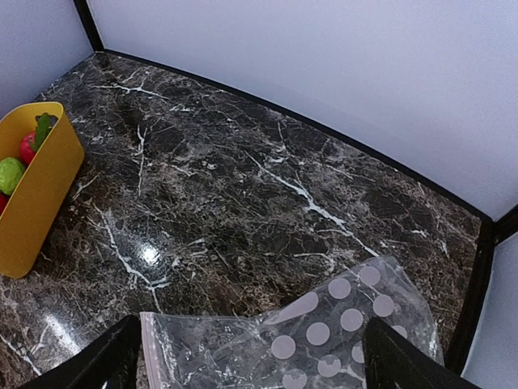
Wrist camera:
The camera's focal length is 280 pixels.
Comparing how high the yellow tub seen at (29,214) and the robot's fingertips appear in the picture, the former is higher.
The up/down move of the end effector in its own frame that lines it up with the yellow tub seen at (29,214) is 0.080 meters down.
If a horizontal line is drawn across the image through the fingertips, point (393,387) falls below it.
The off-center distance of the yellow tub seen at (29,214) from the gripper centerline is 0.337 meters left.
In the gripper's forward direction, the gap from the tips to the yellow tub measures 0.218 meters.
